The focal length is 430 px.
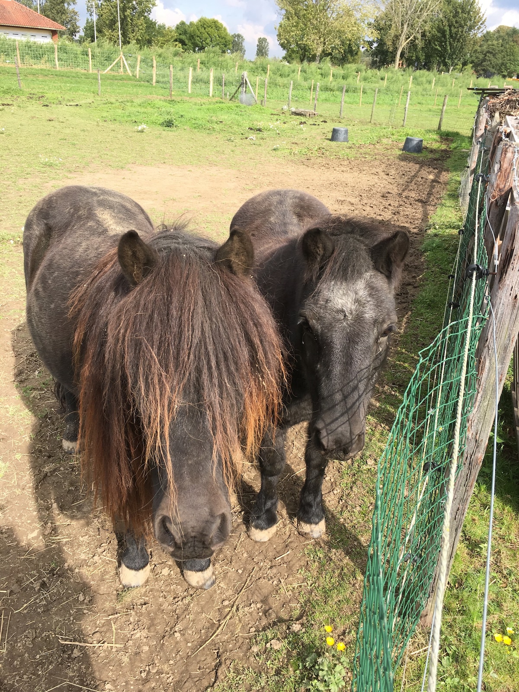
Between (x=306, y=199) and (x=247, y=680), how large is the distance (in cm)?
405

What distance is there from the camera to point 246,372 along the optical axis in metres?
1.67

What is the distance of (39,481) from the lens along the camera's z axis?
3.29 metres

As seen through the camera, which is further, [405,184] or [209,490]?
[405,184]

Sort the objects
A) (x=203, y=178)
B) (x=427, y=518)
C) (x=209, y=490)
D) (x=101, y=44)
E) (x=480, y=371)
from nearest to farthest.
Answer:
(x=209, y=490) < (x=480, y=371) < (x=427, y=518) < (x=203, y=178) < (x=101, y=44)

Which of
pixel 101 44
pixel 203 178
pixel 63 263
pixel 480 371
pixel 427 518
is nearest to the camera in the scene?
pixel 480 371

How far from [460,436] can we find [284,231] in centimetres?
227

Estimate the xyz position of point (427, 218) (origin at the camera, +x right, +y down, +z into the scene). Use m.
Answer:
(3.41, -2.59, 8.81)

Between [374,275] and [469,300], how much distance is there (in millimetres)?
716

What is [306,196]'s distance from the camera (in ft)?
15.6

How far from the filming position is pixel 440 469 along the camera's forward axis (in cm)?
240

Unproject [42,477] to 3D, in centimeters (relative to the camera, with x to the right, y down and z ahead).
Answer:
(-167, 101, 333)

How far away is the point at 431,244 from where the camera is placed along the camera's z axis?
731 cm

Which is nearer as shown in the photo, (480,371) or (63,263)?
(480,371)

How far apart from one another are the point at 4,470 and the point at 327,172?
36.6 ft

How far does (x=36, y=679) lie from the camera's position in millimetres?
2145

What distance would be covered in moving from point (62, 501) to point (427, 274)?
5.56 metres

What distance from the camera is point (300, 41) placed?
4875 cm

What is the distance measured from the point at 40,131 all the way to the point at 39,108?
4575mm

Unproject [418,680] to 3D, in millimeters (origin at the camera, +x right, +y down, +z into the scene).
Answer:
(790, 1656, 2145)

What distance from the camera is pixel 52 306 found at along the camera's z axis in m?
2.86

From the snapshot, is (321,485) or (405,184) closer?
(321,485)

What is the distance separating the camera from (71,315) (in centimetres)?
231
